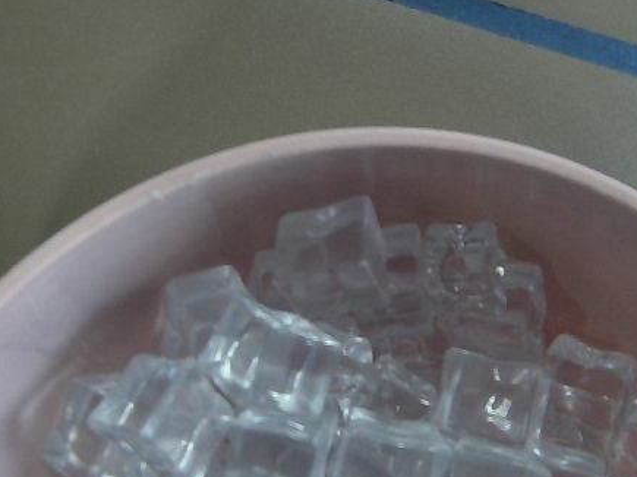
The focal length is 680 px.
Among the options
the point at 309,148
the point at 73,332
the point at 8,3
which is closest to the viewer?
the point at 309,148

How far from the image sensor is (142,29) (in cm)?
21.5

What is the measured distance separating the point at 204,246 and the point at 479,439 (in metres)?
0.08

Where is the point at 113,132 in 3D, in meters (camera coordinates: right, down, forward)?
(-0.065, -0.034, 0.216)

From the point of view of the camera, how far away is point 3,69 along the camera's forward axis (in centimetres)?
21.4

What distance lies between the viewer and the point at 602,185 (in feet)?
0.40

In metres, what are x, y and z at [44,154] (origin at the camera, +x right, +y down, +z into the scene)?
(-0.086, -0.027, 0.216)

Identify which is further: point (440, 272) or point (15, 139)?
point (15, 139)

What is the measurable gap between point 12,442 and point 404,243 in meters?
0.10

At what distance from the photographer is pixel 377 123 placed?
0.716 feet

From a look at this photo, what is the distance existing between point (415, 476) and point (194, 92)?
0.433 ft

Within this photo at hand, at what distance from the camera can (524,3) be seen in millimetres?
218

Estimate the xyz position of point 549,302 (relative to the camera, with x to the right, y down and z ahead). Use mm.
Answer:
(63, 17, 183)

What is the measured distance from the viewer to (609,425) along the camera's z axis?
17.4 cm

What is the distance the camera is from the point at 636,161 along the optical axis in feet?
0.73

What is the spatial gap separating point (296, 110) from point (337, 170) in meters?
0.09

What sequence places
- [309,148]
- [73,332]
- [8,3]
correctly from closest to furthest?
[309,148], [73,332], [8,3]

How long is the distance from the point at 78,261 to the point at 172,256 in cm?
3.7

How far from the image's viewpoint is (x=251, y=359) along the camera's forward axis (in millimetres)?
163

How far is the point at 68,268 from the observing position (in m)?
0.13

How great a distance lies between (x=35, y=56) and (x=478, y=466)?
177 millimetres

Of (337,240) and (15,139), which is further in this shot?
(15,139)

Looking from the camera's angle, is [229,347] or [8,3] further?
[8,3]
